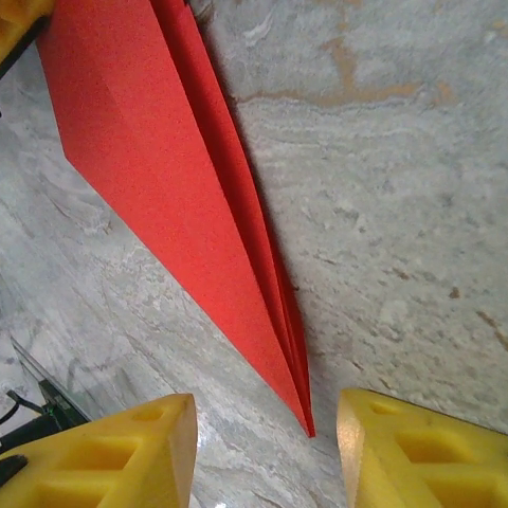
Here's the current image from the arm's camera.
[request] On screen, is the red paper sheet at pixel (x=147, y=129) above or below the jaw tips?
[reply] above
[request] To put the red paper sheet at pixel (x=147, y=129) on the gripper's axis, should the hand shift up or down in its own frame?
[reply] up
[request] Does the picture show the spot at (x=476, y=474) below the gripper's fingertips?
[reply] yes
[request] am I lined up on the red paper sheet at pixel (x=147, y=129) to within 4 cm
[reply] no
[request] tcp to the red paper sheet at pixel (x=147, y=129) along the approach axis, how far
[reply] about 2.0 in
